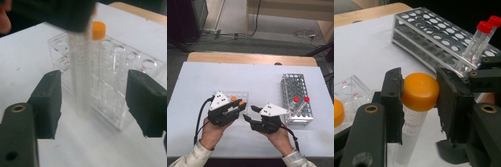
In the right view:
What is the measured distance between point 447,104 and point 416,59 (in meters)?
0.313

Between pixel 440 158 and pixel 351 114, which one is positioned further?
pixel 440 158

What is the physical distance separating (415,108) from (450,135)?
2.6 cm

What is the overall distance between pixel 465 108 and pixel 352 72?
0.930 feet

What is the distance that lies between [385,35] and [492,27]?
26.0cm

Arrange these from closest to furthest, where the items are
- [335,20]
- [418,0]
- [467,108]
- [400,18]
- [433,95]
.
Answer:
[467,108]
[433,95]
[400,18]
[335,20]
[418,0]

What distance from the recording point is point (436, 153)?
0.814 feet

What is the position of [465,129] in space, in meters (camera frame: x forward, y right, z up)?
(0.082, 0.022, -0.021)

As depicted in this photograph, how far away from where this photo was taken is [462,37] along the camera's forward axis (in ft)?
1.176

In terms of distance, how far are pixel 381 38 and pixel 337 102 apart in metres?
0.324

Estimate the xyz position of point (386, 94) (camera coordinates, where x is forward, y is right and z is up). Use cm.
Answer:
(7.6, -1.4, -0.5)

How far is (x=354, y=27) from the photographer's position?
427 millimetres

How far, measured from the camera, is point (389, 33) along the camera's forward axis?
448 mm

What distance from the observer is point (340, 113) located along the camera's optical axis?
4.79 inches

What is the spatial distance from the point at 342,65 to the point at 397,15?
16.2 centimetres

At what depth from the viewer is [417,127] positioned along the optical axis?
13.5cm

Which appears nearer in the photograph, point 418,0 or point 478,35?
point 478,35

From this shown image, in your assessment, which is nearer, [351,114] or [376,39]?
[351,114]

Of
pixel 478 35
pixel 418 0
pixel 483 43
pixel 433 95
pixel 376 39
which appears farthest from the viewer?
pixel 418 0

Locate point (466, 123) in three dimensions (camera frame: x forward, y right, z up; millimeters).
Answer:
(80, 22, -18)

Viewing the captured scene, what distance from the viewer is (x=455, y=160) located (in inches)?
4.84

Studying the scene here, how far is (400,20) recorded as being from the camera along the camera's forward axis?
36.9 cm

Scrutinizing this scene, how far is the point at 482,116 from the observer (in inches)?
2.66
